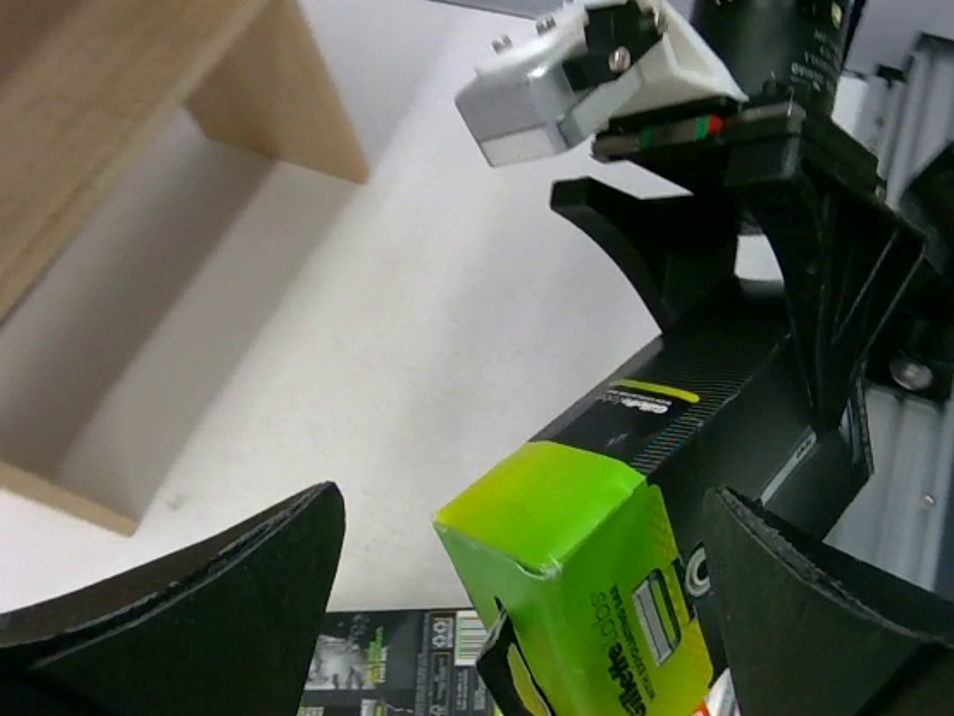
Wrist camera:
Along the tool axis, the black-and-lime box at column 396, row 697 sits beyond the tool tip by 4.6 centimeters.
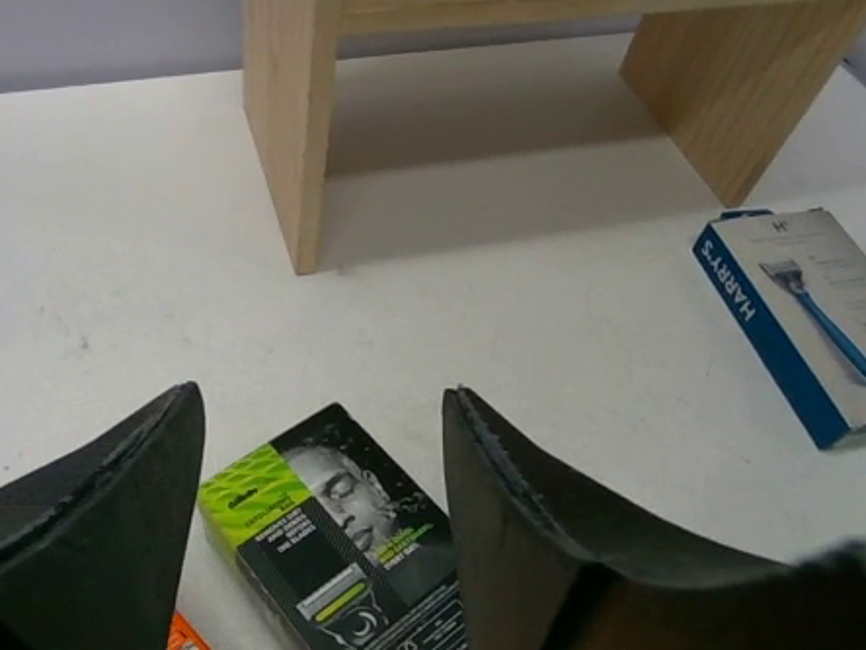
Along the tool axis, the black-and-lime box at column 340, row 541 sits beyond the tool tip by 7.3 centimeters.
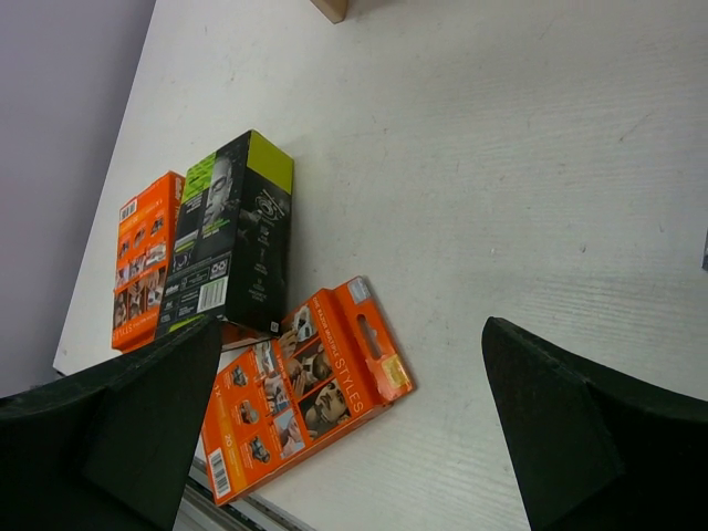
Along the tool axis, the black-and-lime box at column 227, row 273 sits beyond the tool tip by 12.2 centimeters.
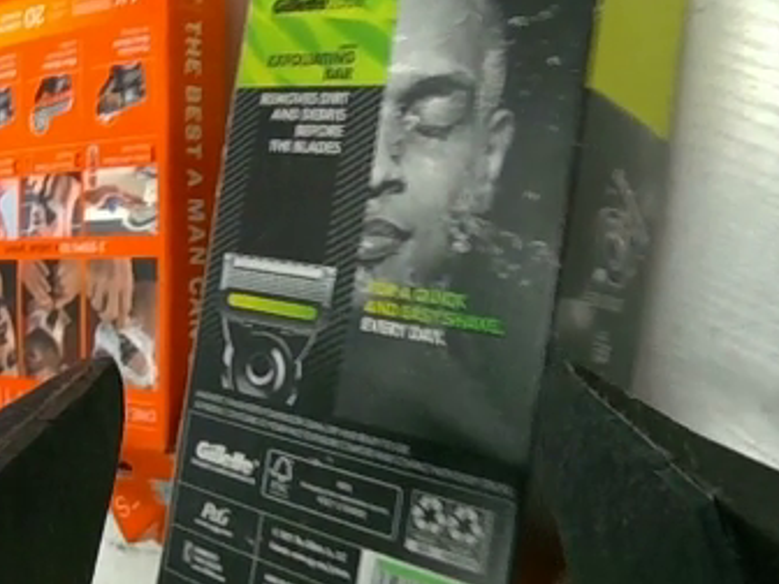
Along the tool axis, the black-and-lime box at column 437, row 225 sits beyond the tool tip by 5.0 centimeters.
